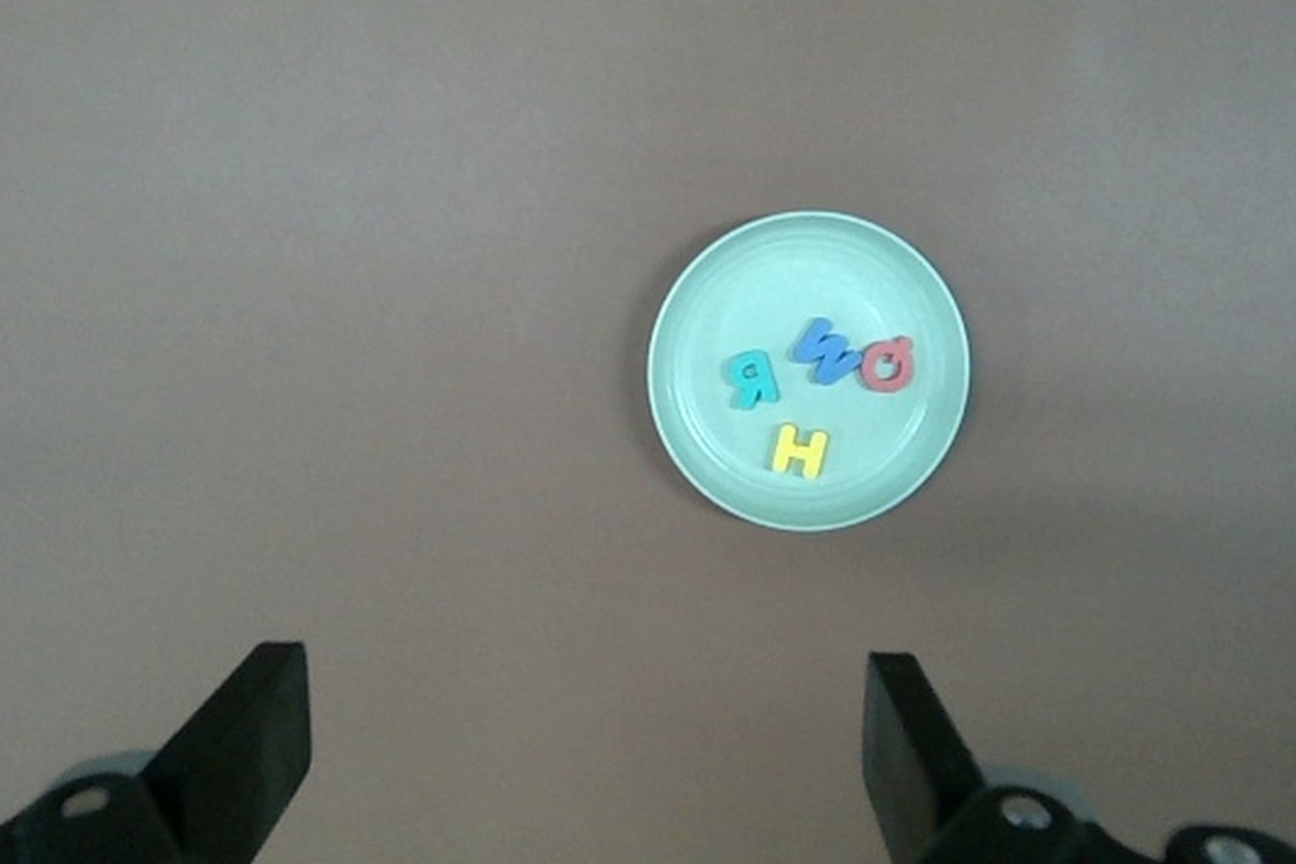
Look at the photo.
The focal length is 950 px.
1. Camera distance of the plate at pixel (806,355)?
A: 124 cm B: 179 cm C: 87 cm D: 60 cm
D
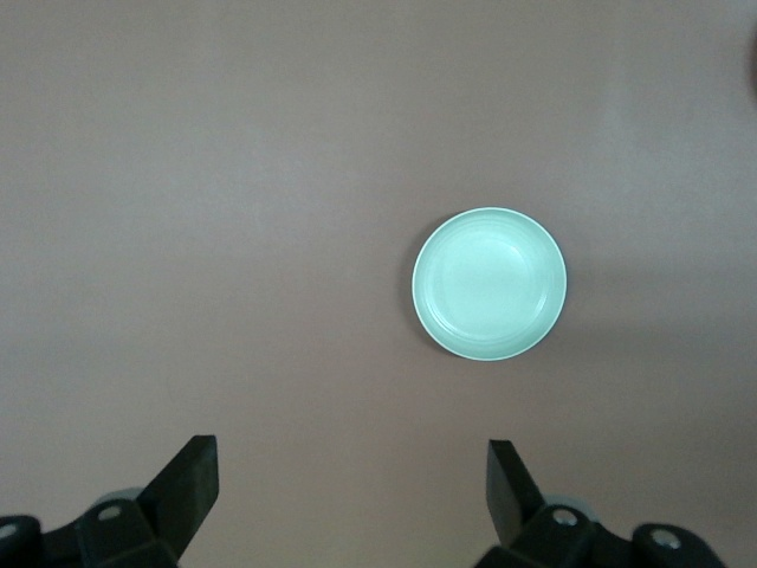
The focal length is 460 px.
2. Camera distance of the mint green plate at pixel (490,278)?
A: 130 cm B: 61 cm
B
